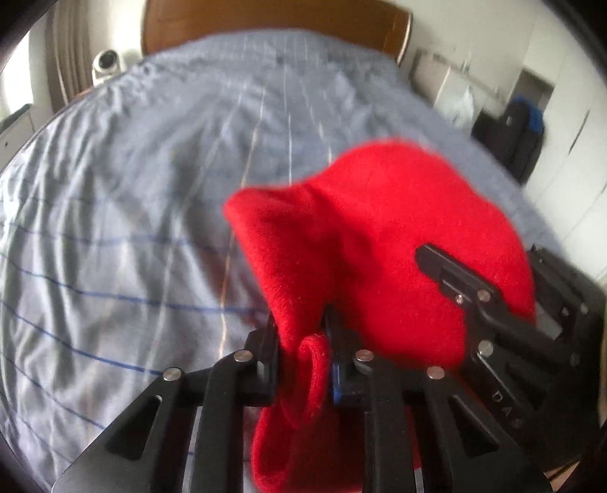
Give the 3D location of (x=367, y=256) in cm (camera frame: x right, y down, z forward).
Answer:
(4.3, 0.4, 14.7)

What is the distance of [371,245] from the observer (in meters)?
0.151

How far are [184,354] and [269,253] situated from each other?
0.285 ft

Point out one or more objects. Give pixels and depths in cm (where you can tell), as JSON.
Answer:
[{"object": "grey-blue bedsheet", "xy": [133, 198], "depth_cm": 18.8}, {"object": "plain bright red garment", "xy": [378, 235]}]

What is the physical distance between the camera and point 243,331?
0.463ft

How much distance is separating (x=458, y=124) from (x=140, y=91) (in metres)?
1.660

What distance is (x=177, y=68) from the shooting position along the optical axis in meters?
0.579

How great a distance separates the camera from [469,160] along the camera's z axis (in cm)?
39.7

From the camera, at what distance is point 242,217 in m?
0.142

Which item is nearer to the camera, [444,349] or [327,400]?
[327,400]

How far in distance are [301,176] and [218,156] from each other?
10.3 centimetres

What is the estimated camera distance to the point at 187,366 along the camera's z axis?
0.398ft

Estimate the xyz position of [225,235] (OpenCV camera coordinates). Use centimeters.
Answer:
(-6.2, -1.3, 18.3)

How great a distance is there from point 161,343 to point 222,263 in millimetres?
74

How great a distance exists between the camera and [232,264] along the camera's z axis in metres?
0.168

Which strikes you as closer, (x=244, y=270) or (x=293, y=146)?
(x=244, y=270)

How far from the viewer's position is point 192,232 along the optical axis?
0.174 metres

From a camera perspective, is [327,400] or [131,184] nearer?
[327,400]
